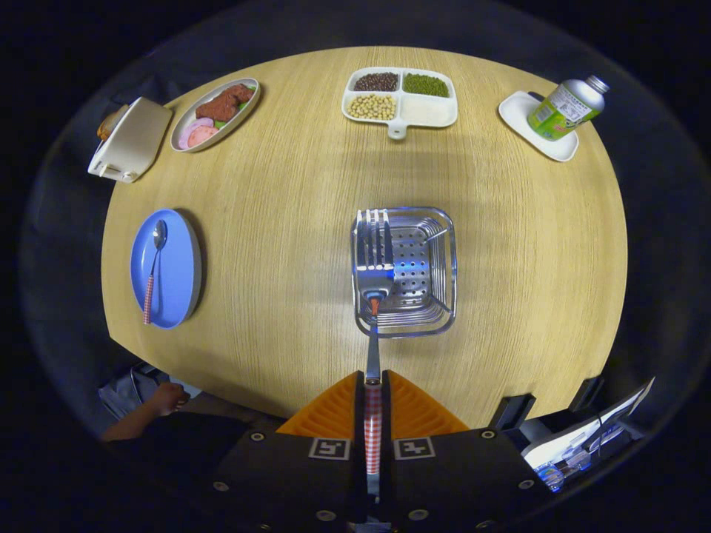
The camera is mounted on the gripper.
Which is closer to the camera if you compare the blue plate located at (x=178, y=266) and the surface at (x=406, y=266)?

the surface at (x=406, y=266)

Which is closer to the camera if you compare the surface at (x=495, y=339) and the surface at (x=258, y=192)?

the surface at (x=495, y=339)

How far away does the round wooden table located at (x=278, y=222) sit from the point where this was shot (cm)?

28.7 cm

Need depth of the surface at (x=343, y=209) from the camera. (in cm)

27.2 cm

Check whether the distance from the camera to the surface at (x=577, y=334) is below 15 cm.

nope

